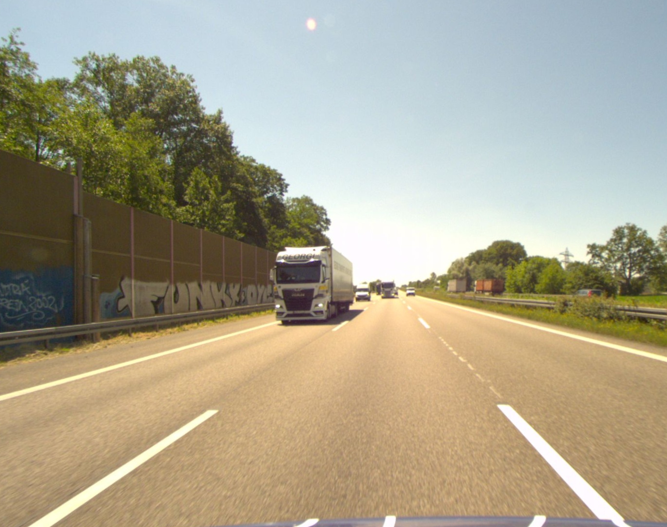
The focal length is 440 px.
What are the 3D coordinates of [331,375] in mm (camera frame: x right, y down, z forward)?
(31, 2238, 8642)

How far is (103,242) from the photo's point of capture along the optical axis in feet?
70.5

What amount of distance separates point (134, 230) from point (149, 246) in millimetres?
1524

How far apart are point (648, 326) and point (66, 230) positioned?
20100 mm

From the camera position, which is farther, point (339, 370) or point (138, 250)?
point (138, 250)

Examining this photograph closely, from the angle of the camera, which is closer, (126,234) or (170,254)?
(126,234)

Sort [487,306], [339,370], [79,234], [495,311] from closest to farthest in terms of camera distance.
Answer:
[339,370] < [79,234] < [495,311] < [487,306]

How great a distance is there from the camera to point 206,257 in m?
32.2

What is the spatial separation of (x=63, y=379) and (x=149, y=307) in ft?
51.0

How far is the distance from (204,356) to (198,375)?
9.56ft

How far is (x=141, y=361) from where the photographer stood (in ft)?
39.2

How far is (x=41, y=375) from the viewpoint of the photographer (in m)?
10.7

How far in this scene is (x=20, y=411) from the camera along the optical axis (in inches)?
284

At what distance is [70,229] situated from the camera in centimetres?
1723

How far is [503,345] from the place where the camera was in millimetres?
11563

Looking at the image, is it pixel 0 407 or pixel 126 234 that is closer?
pixel 0 407

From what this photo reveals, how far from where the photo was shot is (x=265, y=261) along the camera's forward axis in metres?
46.1

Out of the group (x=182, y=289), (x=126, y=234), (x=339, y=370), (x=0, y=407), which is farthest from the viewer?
(x=182, y=289)

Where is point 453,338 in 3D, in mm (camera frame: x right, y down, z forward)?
(3925, 2408, 13586)

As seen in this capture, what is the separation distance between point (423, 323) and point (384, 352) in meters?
8.76

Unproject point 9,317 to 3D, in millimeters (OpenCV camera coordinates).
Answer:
(-9473, 1686, 14567)

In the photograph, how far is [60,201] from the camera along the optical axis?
1690 centimetres

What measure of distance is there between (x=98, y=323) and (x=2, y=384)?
315 inches
